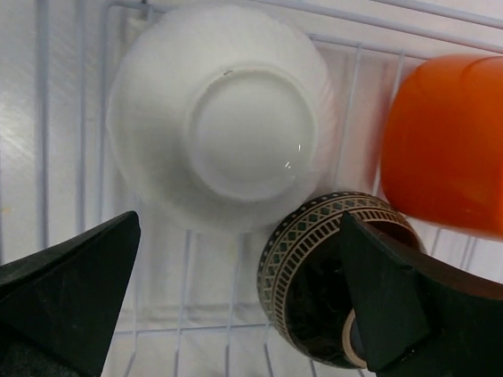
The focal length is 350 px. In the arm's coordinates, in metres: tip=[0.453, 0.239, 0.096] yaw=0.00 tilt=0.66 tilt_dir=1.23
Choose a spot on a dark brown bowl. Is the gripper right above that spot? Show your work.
Dark brown bowl: at (301, 282)
Going straight down, the gripper lands at: (235, 218)
Gap right in the image ~ 0.039 m
Gap up in the image ~ -0.048 m
Image right, in the arm's axes = (cos(yaw), sin(yaw)) = (cos(0.00), sin(0.00)) = (1.000, 0.000)
Image up, in the arm's axes = (-sin(yaw), cos(yaw)) = (0.000, 1.000)
Move = gap right * image right + gap up * image up = 0.039 * (1.000, 0.000) + (-0.048) * (0.000, 1.000) = (0.039, -0.048) m
New position = tip + move = (0.453, 0.239) + (0.039, -0.048) = (0.492, 0.191) m
Distance to move = sqrt(0.039**2 + (-0.048)**2) = 0.062 m
Lined up (within 0.02 m)? 0.062 >= 0.02, so no
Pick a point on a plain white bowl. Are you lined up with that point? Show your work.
Plain white bowl: at (222, 110)
Going straight down, the gripper lands at: (235, 218)
Gap right in the image ~ -0.006 m
Gap up in the image ~ 0.047 m
Image right, in the arm's axes = (cos(yaw), sin(yaw)) = (cos(0.00), sin(0.00)) = (1.000, 0.000)
Image up, in the arm's axes = (-sin(yaw), cos(yaw)) = (0.000, 1.000)
Move = gap right * image right + gap up * image up = -0.006 * (1.000, 0.000) + 0.047 * (0.000, 1.000) = (-0.006, 0.047) m
New position = tip + move = (0.453, 0.239) + (-0.006, 0.047) = (0.447, 0.286) m
Distance to move = sqrt((-0.006)**2 + 0.047**2) = 0.047 m
Lined up (within 0.02 m)? 0.047 >= 0.02, so no
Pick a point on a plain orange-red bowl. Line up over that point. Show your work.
Plain orange-red bowl: at (455, 148)
Going straight down, the gripper lands at: (235, 218)
Gap right in the image ~ 0.114 m
Gap up in the image ~ 0.025 m
Image right, in the arm's axes = (cos(yaw), sin(yaw)) = (cos(0.00), sin(0.00)) = (1.000, 0.000)
Image up, in the arm's axes = (-sin(yaw), cos(yaw)) = (0.000, 1.000)
Move = gap right * image right + gap up * image up = 0.114 * (1.000, 0.000) + 0.025 * (0.000, 1.000) = (0.114, 0.025) m
New position = tip + move = (0.453, 0.239) + (0.114, 0.025) = (0.567, 0.264) m
Distance to move = sqrt(0.114**2 + 0.025**2) = 0.117 m
Lined up to begin with (within 0.02 m)? 0.117 >= 0.02, so no
